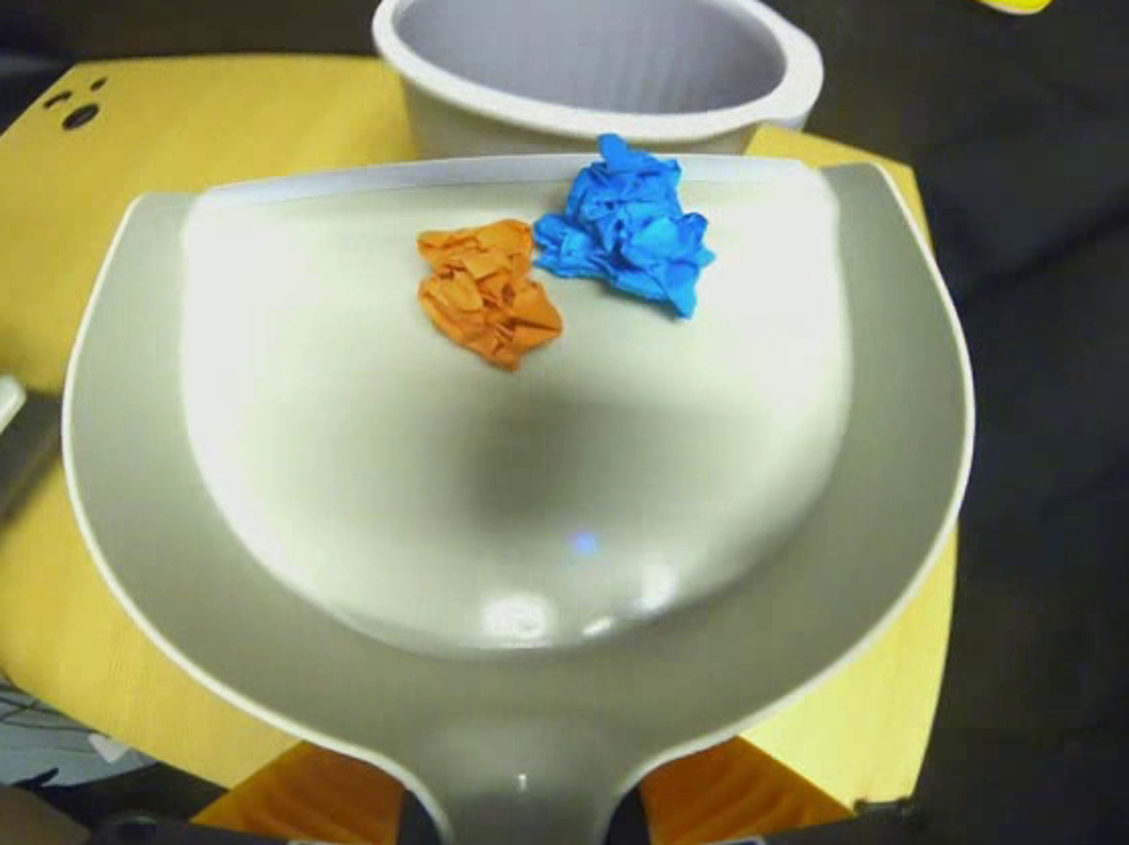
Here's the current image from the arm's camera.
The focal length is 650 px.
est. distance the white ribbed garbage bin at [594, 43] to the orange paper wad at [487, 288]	0.361 metres
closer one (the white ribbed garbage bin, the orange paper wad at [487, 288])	the orange paper wad
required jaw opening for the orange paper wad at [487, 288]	0.031 metres
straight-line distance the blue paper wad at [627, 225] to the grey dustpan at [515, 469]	0.076 metres
